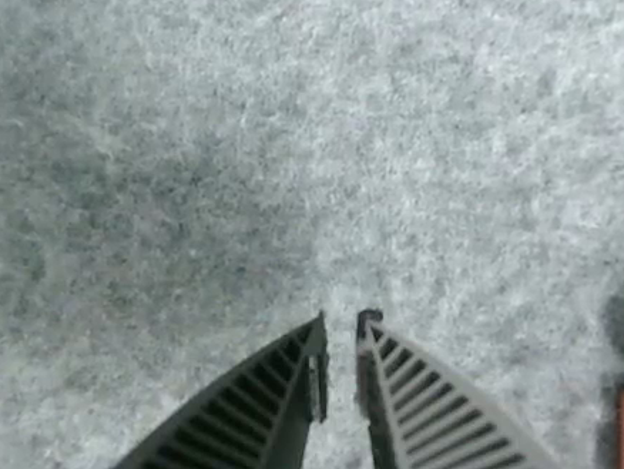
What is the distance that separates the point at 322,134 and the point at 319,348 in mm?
56

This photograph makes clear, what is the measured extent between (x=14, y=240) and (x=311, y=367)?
0.08 m

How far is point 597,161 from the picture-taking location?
5.89 inches

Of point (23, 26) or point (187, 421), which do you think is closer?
point (187, 421)

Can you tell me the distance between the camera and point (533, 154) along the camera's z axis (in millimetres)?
151

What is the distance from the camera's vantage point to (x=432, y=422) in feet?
0.32

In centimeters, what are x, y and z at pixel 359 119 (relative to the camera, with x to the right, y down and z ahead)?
(1.2, -2.8, 15.5)

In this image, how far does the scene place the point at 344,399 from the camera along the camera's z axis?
0.486 feet

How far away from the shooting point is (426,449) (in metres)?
0.09

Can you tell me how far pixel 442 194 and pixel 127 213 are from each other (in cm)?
7.5

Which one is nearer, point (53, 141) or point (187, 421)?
point (187, 421)

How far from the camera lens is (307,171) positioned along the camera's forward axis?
0.15 m

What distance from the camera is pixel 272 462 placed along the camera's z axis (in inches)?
3.89

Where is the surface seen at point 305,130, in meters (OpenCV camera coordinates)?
(-0.001, -0.025, 0.155)

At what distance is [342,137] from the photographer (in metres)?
0.15

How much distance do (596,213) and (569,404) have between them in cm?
4.5

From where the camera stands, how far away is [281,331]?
15.1 centimetres

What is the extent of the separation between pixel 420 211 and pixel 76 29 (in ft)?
0.31

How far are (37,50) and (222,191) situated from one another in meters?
0.06

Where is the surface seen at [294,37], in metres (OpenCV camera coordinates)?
(-0.004, -0.048, 0.158)

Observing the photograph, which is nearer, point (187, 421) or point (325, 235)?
point (187, 421)
